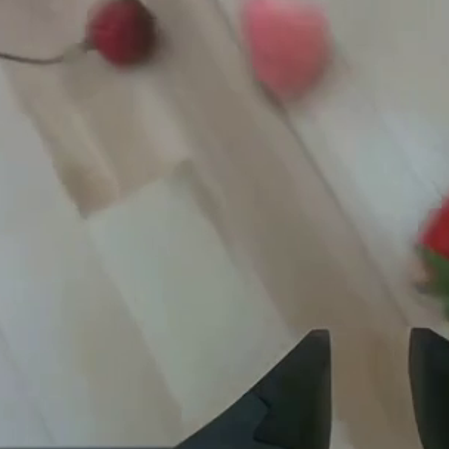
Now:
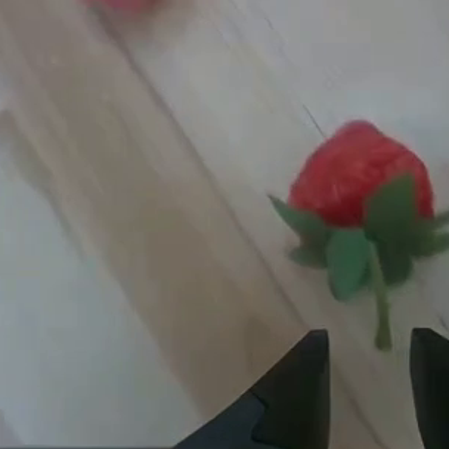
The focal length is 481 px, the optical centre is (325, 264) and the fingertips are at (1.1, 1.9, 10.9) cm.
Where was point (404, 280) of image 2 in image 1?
out of view
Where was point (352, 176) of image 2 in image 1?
out of view
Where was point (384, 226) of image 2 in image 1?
out of view
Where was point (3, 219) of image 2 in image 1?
[183, 244]
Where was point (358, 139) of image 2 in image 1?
out of view
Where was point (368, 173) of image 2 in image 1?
out of view
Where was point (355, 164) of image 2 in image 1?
out of view
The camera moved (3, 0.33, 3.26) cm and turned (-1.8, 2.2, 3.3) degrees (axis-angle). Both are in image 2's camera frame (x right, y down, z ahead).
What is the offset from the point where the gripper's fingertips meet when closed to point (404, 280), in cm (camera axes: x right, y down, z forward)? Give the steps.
Same point in image 1: out of view, so can't triangulate
Depth ≈ 11.9 cm
Right of the camera = (x - centre x) * depth / focal length = (404 - 325) * 11.9 / 481 = 2.0 cm
Down from the camera = (y - centre y) * depth / focal length = (280 - 264) * 11.9 / 481 = 0.4 cm
From the fingertips = (right, down, depth) - fingertips = (2.0, 0.4, 11.9) - (1.1, 1.9, 10.9) = (0.9, -1.5, 1.0) cm
If I closed now, would that point be between the fingertips? maybe
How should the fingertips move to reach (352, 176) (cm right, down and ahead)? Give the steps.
Same point in image 1: out of view, so can't triangulate
Depth ≈ 10.7 cm
Right of the camera = (x - centre x) * depth / focal length = (352 - 325) * 10.7 / 481 = 0.6 cm
Down from the camera = (y - centre y) * depth / focal length = (176 - 264) * 10.7 / 481 = -2.0 cm
From the fingertips = (right, down, depth) - fingertips = (0.6, -2.0, 10.7) - (1.1, 1.9, 10.9) = (-0.5, -3.9, -0.2) cm
If I closed now, would that point be between the fingertips? no
